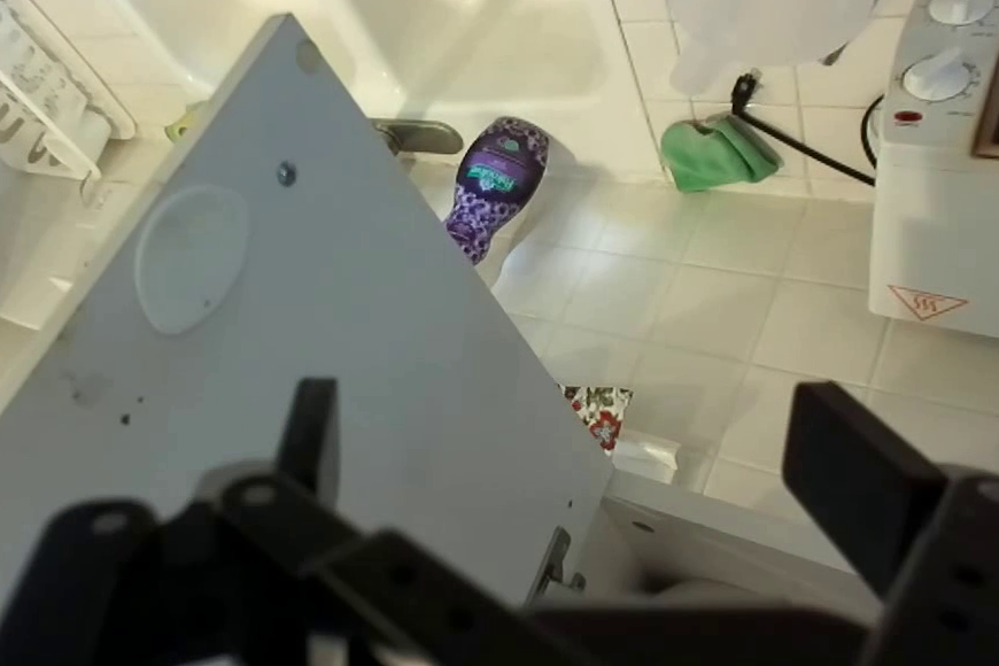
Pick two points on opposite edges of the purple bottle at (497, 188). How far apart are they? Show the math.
Physical size ≈ 9.7 cm
Opposite edges: (462, 161), (522, 208)
Apparent size = √((522 - 462)² + (208 - 161)²) = 76 px
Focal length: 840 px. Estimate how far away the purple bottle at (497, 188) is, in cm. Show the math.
Distance from the camera = focal length × physical size / apparent size = 840 × 9.7 / 76 = 107.2 cm
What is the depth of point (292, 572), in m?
0.10
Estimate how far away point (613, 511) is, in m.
0.57
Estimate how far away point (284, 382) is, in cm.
32.2
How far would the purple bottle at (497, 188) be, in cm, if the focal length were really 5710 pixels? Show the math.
Distance from the camera = focal length × physical size / apparent size = 5710 × 9.7 / 76 = 728.8 cm
